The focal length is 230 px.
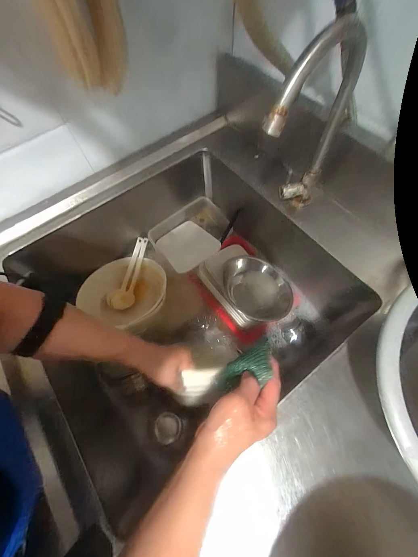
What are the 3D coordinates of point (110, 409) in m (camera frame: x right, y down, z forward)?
(-0.199, 0.266, 0.473)

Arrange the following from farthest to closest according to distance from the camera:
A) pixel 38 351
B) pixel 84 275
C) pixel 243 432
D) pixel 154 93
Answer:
pixel 154 93, pixel 84 275, pixel 38 351, pixel 243 432

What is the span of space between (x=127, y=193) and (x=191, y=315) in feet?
1.10

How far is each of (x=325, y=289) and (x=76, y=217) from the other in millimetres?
629

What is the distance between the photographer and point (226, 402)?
25.1 centimetres

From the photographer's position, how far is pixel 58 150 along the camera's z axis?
450mm

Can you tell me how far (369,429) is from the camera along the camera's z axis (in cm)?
30.2

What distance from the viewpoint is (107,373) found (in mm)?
493

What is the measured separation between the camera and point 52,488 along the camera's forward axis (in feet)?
0.96

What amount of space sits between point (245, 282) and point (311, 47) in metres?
0.48

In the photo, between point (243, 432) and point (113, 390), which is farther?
point (113, 390)

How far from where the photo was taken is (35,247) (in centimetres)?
47.6

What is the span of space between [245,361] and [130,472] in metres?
0.33

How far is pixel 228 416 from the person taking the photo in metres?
0.24

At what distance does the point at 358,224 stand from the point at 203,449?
454 millimetres

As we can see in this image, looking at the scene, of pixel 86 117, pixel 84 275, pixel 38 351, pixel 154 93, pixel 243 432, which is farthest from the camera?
pixel 154 93

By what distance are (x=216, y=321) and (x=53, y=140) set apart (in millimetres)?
513

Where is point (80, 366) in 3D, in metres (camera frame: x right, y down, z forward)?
(-0.260, 0.179, 0.472)

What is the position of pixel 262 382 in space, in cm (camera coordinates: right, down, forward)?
(6.3, 12.3, 27.5)

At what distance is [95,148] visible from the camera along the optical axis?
1.616 ft

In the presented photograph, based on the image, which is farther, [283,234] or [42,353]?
[283,234]

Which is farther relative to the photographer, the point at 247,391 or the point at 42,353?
the point at 42,353

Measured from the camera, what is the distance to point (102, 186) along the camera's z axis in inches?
20.05
